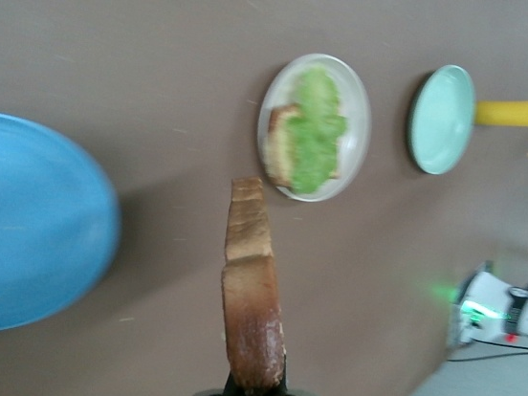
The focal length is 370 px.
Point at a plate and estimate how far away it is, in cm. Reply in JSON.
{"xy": [46, 214], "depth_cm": 35.9}
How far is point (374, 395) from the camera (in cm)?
90.5
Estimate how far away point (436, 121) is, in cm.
73.3
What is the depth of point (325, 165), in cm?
54.6
